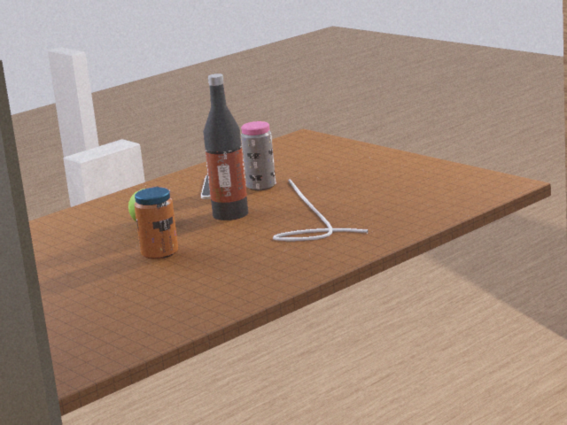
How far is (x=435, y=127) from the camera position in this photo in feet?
21.307

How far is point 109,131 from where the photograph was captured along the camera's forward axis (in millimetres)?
6966

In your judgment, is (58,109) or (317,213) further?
(58,109)

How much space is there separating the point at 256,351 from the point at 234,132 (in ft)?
5.621

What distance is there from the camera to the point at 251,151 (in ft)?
9.314

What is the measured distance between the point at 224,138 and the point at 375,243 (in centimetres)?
38.9

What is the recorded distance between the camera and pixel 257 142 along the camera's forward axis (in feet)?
9.283

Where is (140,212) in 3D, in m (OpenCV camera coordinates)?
(-0.276, 0.001, 2.505)

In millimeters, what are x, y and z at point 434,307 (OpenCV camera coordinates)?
(518, 327, 4450)

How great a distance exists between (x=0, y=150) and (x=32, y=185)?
439.7cm

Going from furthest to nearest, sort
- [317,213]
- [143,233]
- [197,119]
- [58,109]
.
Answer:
[197,119] > [58,109] > [317,213] > [143,233]

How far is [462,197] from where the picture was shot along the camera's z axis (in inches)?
106.89

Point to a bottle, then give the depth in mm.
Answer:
(224, 157), 2661 mm

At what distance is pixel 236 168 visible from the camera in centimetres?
268.0

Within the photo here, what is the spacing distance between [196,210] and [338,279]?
521 millimetres

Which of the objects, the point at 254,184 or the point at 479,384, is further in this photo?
the point at 479,384

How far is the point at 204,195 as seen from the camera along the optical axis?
2.852 meters

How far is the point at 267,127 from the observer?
2839 mm
